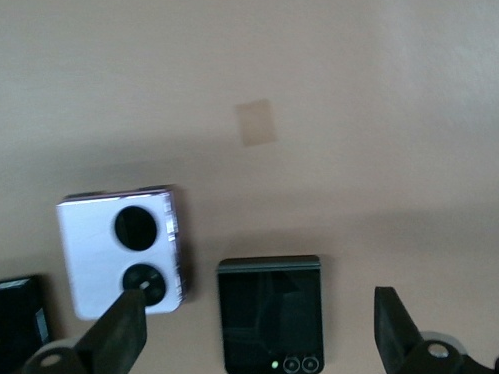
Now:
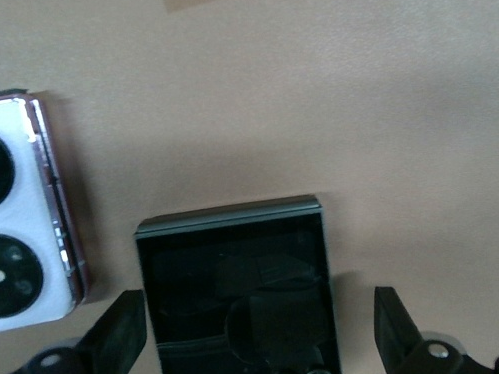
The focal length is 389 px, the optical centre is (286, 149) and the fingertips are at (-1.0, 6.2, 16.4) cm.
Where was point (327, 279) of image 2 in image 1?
[320, 305]
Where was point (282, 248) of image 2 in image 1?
[296, 285]
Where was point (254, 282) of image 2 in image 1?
[279, 303]
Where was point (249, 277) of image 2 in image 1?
[276, 299]
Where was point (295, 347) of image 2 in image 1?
[299, 342]
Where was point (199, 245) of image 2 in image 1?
[251, 279]
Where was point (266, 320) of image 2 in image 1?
[284, 326]
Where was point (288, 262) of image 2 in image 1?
[299, 293]
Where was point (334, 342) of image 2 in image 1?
[321, 341]
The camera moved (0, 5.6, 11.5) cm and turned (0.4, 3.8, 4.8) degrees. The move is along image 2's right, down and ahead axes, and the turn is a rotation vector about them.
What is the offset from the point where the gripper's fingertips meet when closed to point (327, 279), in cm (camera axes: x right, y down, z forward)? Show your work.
Same point in image 1: (320, 305)
Lens distortion: small
Corrected for the turn = (320, 305) rotated by (-0.4, -3.8, -4.8) degrees = (307, 305)
Disparity in y = 305 - 279 = 26 px
Pixels from centre = 305 - 149 = 156 px
Depth = (focal length * move down - pixels from centre * move ahead) / disparity = (389 * 5.6 - 156 * 11.5) / 26 = (2178.4 - 1794) / 26 = 384.4 / 26 = 14.8 cm
Right of the camera = (x - centre x) * depth / focal length = (327 - 286) * 14.8 / 389 = 1.6 cm
Down from the camera = (y - centre y) * depth / focal length = (279 - 149) * 14.8 / 389 = 4.9 cm
Offset = (right, down, depth) - fingertips = (1.6, 4.9, 14.8) - (-1.0, 6.2, 16.4) = (2.6, -1.3, -1.6) cm
If I closed now, would that point be between the fingertips? maybe
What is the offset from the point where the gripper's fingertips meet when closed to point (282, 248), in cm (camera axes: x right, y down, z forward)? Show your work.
Same point in image 1: (296, 285)
Lens distortion: small
Corrected for the turn = (296, 285) rotated by (-0.4, -3.8, -4.8) degrees = (282, 288)
Disparity in y = 288 - 248 = 40 px
Pixels from centre = 288 - 149 = 139 px
Depth = (focal length * move down - pixels from centre * move ahead) / disparity = (389 * 5.6 - 139 * 11.5) / 40 = (2178.4 - 1598.5) / 40 = 579.9 / 40 = 14.5 cm
Right of the camera = (x - centre x) * depth / focal length = (282 - 286) * 14.5 / 389 = -0.1 cm
Down from the camera = (y - centre y) * depth / focal length = (248 - 149) * 14.5 / 389 = 3.7 cm
Offset = (right, down, depth) - fingertips = (-0.1, 3.7, 14.5) - (-1.0, 6.2, 16.4) = (0.9, -2.5, -1.9) cm
If I closed now, would that point be between the fingertips? no
